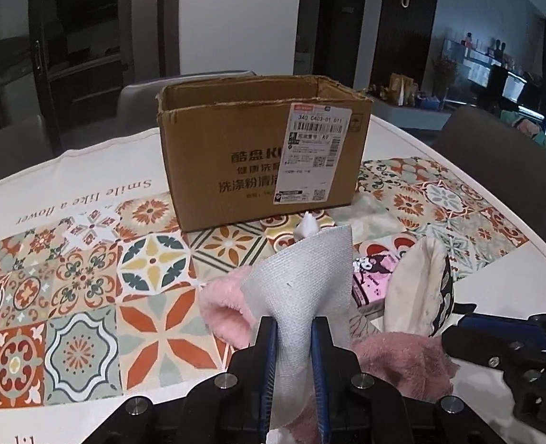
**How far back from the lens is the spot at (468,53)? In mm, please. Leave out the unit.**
2340

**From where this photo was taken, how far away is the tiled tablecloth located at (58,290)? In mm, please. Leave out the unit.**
269

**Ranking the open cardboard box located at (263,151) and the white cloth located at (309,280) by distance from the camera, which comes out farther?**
open cardboard box

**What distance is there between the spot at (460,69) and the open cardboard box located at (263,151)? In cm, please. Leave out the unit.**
344.4

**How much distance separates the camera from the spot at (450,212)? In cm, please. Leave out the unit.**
40.8

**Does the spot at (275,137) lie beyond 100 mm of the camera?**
yes

